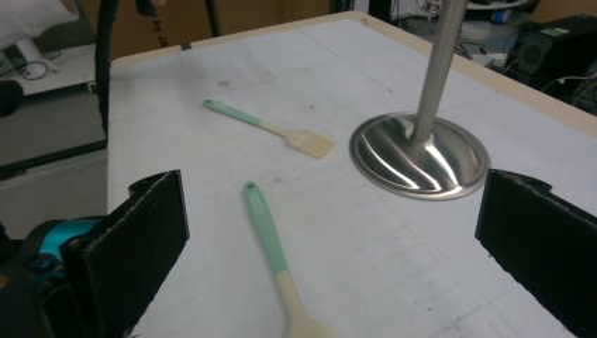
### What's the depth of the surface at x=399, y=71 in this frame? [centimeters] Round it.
48 centimeters

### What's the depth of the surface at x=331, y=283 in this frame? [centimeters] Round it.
23 centimeters

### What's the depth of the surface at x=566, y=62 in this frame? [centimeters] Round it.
132 centimeters

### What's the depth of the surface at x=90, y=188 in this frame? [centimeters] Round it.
121 centimeters

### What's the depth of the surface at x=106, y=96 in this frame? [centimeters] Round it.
50 centimeters

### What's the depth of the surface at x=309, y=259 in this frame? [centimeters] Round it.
25 centimeters

